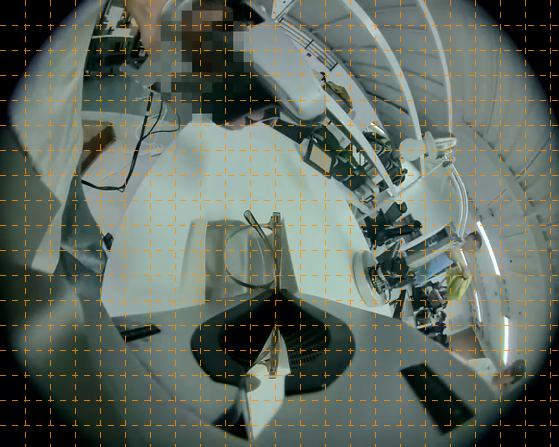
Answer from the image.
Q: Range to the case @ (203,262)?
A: Approx. 11.8 centimetres
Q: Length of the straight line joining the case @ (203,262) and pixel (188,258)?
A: Approx. 1.5 centimetres
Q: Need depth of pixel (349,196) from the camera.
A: Approx. 123.5 centimetres
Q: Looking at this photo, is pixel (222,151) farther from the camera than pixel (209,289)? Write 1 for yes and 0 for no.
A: 1
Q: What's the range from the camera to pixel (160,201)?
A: Approx. 12.2 centimetres
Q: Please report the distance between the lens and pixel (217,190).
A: Approx. 18.0 centimetres
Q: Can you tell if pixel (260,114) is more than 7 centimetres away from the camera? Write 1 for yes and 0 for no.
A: 1
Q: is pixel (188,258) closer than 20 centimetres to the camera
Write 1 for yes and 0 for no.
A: 1
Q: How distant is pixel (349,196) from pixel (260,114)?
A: Approx. 136.1 centimetres
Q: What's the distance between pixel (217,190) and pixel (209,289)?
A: Approx. 13.3 centimetres
